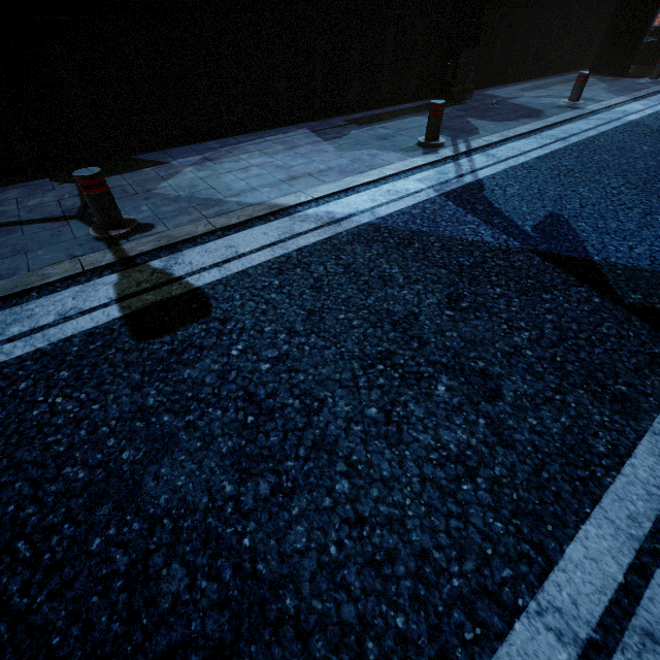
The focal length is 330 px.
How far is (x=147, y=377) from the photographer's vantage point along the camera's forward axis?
2078 mm

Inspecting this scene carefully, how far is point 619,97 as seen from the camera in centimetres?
820

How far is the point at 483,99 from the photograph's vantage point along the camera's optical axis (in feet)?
27.3

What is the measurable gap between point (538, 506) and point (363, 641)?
95cm

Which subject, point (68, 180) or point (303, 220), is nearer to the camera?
point (303, 220)

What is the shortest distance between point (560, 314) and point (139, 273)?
136 inches

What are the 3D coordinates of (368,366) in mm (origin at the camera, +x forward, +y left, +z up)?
(2121, -249, -235)

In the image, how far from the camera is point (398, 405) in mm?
1909

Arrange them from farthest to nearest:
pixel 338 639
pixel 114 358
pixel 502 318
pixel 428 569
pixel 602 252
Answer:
pixel 602 252
pixel 502 318
pixel 114 358
pixel 428 569
pixel 338 639

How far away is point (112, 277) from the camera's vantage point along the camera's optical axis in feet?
9.59

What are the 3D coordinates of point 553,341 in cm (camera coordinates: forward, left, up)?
(226, -153, -8)

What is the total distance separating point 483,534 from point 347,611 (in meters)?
0.65

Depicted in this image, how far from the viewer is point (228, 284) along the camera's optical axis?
279 cm

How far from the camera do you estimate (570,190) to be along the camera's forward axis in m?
4.13

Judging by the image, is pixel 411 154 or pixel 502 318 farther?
pixel 411 154

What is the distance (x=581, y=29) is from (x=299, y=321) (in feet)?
49.9

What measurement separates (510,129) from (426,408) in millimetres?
6629

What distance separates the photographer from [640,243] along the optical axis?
3176mm

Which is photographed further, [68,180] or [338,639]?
[68,180]

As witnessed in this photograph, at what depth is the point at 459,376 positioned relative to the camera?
6.73 feet

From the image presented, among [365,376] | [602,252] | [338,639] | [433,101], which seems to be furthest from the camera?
[433,101]

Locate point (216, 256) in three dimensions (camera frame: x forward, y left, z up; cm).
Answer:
(311, 107, 70)

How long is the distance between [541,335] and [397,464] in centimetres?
145
